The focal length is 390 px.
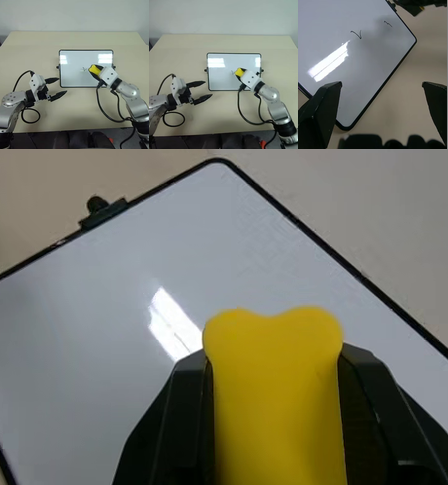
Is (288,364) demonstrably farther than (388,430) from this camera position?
Yes

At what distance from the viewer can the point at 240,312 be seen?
9.3 cm

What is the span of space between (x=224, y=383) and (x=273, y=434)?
0.050 ft

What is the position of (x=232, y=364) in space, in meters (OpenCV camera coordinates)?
(0.002, 0.011, 0.088)

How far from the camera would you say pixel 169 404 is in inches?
2.85

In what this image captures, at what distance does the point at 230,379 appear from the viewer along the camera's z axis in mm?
87

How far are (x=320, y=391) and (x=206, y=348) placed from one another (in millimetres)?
28

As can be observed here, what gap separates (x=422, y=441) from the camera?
0.06 m

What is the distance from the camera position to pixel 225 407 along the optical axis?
0.08 m

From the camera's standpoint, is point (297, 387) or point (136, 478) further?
point (297, 387)

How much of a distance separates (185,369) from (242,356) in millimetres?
13

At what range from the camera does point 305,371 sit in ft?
0.28

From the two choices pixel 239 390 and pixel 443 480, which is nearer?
pixel 443 480

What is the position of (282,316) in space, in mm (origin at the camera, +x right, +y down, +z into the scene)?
(14, 0, 92)

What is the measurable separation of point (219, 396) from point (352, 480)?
0.105ft

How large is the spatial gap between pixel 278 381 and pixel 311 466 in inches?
0.75

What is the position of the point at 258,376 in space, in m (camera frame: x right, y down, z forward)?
(0.008, 0.013, 0.086)

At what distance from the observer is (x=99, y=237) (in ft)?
0.74

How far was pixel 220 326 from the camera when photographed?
0.09 metres

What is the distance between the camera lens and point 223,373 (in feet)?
0.29
